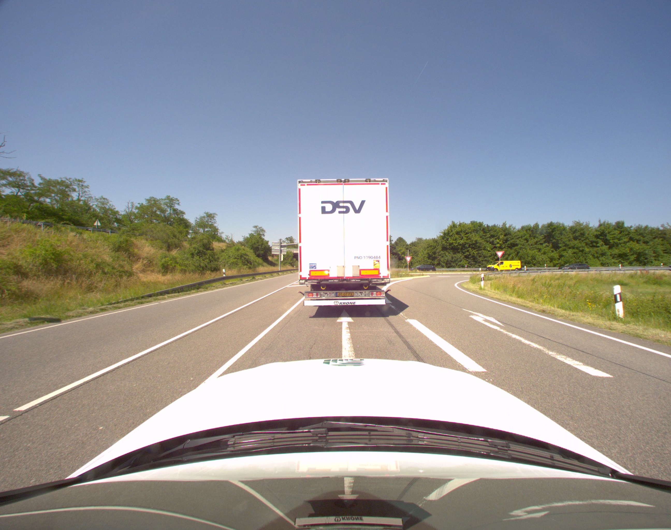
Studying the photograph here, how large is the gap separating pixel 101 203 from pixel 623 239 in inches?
3694

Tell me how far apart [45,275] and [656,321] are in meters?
25.3

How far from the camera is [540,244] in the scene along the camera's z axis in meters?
50.7

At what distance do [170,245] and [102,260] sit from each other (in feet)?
44.0

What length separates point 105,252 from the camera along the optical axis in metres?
19.6

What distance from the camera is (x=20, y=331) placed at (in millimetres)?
6218

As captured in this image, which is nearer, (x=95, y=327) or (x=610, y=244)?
(x=95, y=327)

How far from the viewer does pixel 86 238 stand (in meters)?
17.5

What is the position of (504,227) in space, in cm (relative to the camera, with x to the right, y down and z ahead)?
(3534, -772, 5385)

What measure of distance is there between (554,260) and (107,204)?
7976 centimetres

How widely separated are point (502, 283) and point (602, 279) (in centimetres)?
2454

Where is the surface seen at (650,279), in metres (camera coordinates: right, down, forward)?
(38.41, 1.95, 31.03)

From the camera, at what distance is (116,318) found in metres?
7.76

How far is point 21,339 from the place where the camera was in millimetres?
5527

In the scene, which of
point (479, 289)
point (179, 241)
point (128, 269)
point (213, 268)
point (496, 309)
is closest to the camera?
point (496, 309)

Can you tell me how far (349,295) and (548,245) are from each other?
205 ft

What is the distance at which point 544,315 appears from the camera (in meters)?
7.76

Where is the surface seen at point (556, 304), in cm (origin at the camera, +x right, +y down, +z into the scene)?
(898, 167, 1045)

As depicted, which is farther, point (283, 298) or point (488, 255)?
point (488, 255)

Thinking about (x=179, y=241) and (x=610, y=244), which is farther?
(x=610, y=244)

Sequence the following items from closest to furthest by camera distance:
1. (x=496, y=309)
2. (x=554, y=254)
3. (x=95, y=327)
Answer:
(x=95, y=327), (x=496, y=309), (x=554, y=254)

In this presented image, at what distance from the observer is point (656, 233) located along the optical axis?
5286 cm

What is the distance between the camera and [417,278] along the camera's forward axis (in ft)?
88.8
